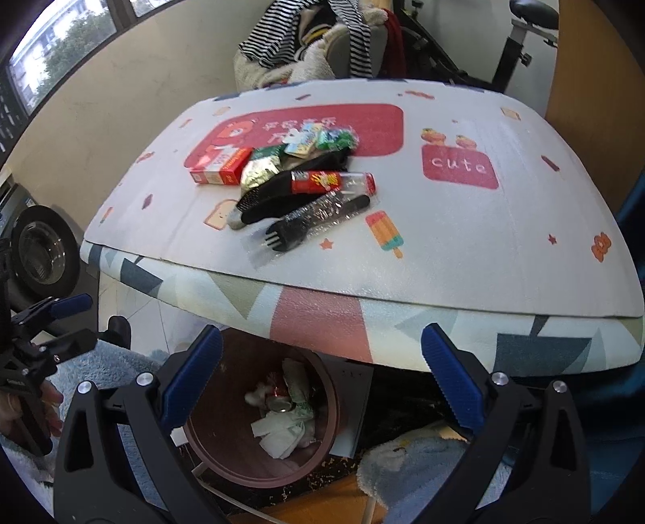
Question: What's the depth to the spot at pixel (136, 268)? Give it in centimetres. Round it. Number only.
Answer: 27

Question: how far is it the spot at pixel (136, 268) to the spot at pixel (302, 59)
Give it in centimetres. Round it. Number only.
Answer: 83

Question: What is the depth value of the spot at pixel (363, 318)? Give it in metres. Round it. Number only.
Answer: 0.18

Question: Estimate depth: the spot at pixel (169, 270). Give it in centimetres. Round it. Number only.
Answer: 25

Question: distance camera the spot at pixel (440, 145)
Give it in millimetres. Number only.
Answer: 277

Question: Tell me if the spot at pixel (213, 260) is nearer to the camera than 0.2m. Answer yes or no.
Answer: no

